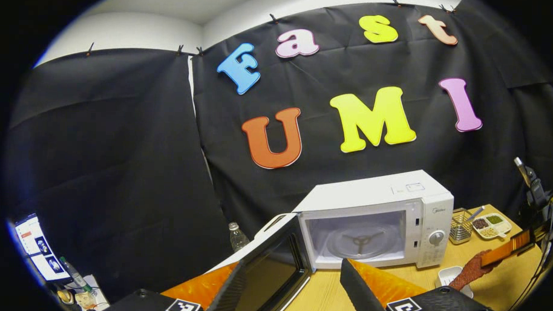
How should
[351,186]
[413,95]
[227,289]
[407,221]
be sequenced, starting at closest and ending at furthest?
1. [227,289]
2. [407,221]
3. [351,186]
4. [413,95]

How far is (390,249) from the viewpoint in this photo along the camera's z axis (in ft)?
1.33

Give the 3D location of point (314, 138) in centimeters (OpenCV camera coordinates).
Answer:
(16.8, -9.0, 85.2)

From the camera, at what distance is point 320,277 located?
433 mm

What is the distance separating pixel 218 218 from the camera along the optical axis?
97.9 centimetres

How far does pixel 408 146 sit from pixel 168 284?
1.41 meters

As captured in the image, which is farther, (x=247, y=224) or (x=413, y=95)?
(x=247, y=224)

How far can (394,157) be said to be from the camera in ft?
2.37

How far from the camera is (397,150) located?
715mm

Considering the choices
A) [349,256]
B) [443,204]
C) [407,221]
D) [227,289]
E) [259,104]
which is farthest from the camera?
[259,104]

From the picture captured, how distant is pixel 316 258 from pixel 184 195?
2.394ft

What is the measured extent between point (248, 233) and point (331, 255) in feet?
2.08

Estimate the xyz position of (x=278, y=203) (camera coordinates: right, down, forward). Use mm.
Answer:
(5, 264, 912)

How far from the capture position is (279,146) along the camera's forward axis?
2.971 ft

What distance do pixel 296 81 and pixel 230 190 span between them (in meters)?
0.71

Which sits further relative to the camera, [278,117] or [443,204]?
[278,117]

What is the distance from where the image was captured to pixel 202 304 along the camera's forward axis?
6.6 cm

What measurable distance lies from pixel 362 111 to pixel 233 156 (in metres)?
0.67

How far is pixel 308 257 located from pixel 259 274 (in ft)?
0.65

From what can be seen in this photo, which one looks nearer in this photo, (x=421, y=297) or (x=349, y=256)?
(x=421, y=297)

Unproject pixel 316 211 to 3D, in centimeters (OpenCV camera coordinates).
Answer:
(9.3, 15.0, 43.2)

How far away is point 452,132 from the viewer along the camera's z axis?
57.9cm

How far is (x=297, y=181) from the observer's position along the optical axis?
88.1 cm
